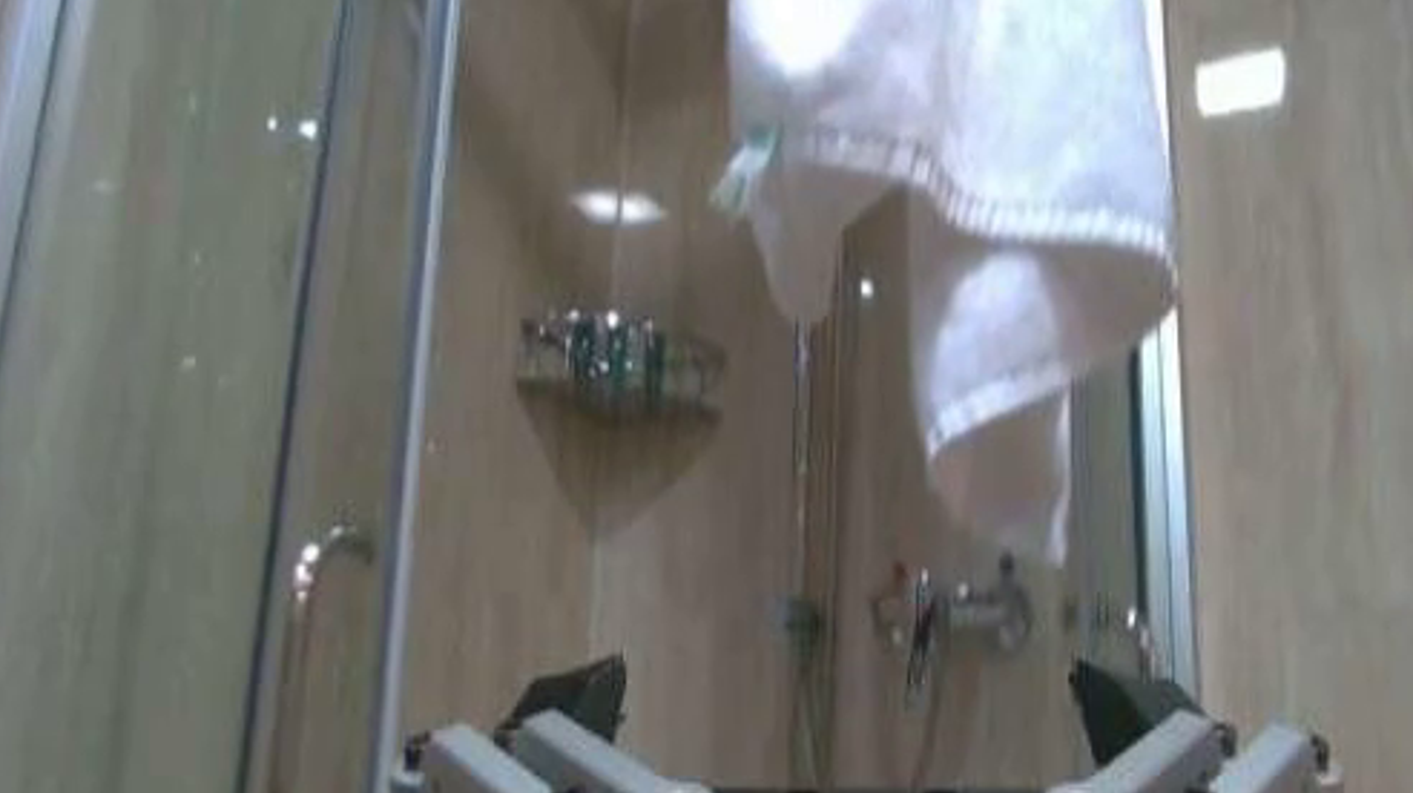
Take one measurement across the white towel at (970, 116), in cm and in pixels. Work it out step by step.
Actual size ≈ 25.3 cm
Edges: (736, 116), (1155, 116)
Apparent size = 1155 - 736 = 419 px
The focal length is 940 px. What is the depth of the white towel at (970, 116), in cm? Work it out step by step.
Depth = focal length × actual size / apparent size = 940 × 25.3 / 419 = 56.8 cm
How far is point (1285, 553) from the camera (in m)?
1.070
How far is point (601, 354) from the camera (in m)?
1.390
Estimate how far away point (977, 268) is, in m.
0.573
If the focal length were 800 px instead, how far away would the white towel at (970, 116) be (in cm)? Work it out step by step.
Depth = focal length × actual size / apparent size = 800 × 25.3 / 419 = 48.3 cm
